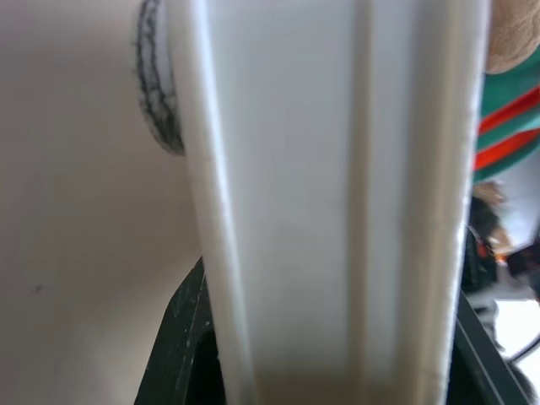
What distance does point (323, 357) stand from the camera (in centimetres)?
5.8

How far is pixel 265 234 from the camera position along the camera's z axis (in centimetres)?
5.5

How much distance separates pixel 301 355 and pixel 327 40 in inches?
2.06

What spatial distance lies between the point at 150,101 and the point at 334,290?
4.6 cm

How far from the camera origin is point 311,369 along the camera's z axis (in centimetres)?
5.8

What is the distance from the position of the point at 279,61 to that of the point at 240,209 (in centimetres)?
2.4

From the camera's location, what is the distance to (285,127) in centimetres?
5.3

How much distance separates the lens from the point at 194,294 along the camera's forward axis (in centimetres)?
6.9

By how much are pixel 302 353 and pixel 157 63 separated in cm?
5.7

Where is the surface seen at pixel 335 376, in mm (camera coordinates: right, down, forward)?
(12, 31, 59)

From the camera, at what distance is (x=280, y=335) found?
57 millimetres

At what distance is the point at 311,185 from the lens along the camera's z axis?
5.3 centimetres

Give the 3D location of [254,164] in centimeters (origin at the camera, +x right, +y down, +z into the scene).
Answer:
(-0.3, -0.6, 5.4)

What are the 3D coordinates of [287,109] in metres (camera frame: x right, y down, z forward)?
(0.003, -0.015, 0.052)

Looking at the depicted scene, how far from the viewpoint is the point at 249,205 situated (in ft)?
0.179

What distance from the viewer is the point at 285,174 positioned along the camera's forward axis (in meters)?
0.053

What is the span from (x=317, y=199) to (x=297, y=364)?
1.16 inches
